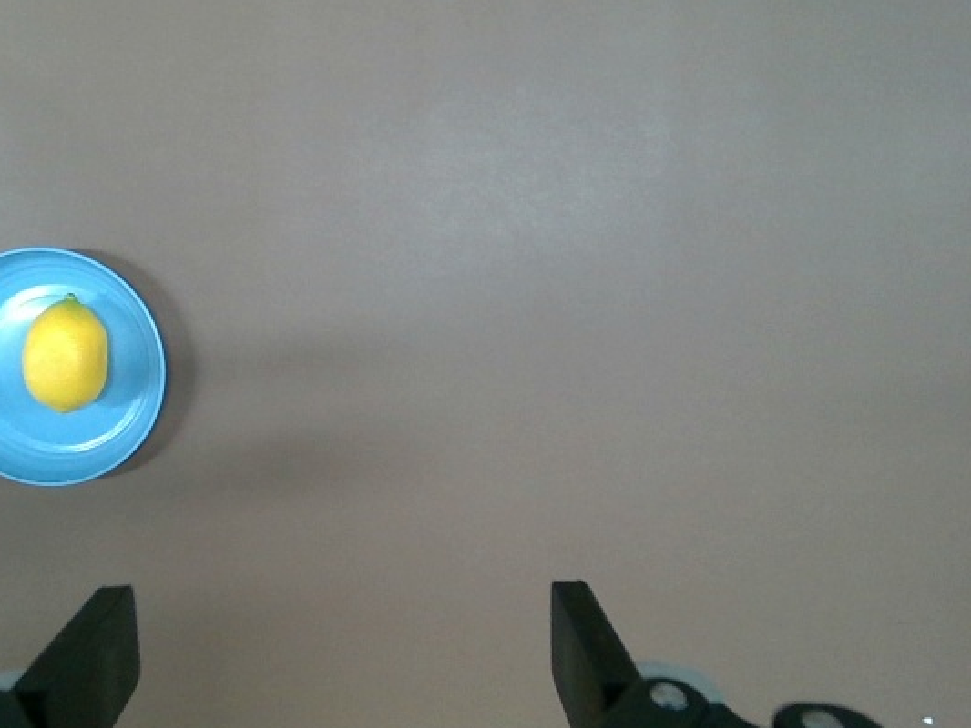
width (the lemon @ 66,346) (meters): 0.08
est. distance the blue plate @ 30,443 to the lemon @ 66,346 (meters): 0.12
